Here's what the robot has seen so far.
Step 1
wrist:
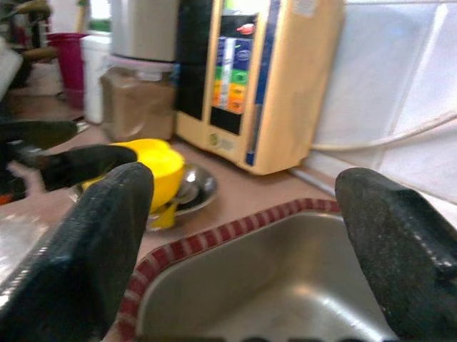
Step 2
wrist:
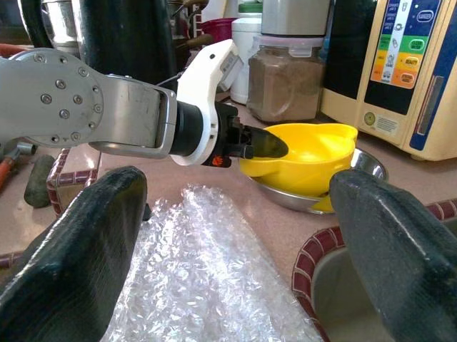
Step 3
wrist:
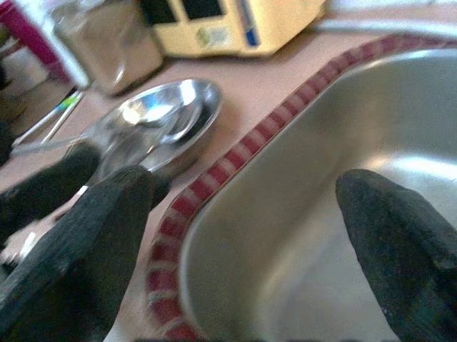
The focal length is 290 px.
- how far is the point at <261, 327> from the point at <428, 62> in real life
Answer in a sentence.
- I'd say 29.4 cm.
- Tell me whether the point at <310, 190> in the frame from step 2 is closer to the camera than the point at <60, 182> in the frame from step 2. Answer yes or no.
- yes
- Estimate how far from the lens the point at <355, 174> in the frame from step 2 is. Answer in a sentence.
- I'd estimate 8.9 cm.
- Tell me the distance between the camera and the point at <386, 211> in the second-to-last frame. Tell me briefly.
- Somewhere near 6.8 cm.
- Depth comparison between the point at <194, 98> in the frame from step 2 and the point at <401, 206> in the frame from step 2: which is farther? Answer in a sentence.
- I'd go with the point at <194, 98> in the frame from step 2.
